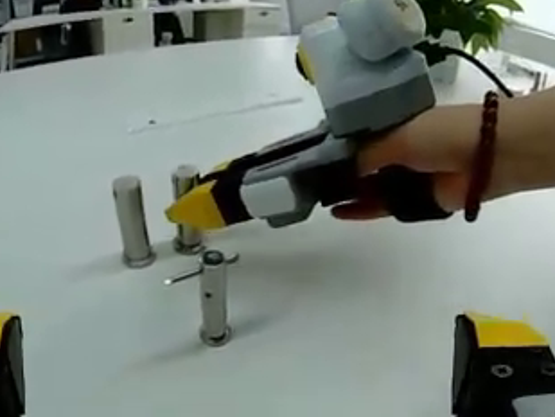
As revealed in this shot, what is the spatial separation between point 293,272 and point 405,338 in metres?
0.092

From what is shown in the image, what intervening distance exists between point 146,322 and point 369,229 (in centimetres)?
19.4

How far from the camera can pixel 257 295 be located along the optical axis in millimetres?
249

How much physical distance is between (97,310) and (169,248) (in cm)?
7.7

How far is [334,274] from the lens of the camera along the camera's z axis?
0.271 metres

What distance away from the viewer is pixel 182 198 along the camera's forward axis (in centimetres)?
24.1

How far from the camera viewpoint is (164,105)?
1.823ft

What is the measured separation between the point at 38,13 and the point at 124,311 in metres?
5.233

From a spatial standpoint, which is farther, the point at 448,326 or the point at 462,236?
the point at 462,236

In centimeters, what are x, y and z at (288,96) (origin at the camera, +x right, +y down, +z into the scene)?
(2.1, -19.0, 62.7)

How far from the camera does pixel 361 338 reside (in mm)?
222

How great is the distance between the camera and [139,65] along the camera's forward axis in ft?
2.603

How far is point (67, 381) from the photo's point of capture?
171 millimetres

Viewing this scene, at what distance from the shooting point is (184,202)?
239mm

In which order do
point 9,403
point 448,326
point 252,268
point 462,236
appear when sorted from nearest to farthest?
1. point 9,403
2. point 448,326
3. point 252,268
4. point 462,236

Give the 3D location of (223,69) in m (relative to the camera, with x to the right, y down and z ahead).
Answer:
(-0.114, -0.303, 0.784)

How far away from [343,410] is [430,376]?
0.187ft

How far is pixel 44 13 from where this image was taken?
11.967ft

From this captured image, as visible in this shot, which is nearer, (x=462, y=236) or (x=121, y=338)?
(x=121, y=338)

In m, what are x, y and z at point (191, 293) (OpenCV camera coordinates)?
(-0.056, 0.058, 0.244)

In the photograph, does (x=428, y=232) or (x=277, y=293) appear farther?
(x=428, y=232)

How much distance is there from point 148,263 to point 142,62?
739mm

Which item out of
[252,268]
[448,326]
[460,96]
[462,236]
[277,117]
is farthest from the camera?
[460,96]
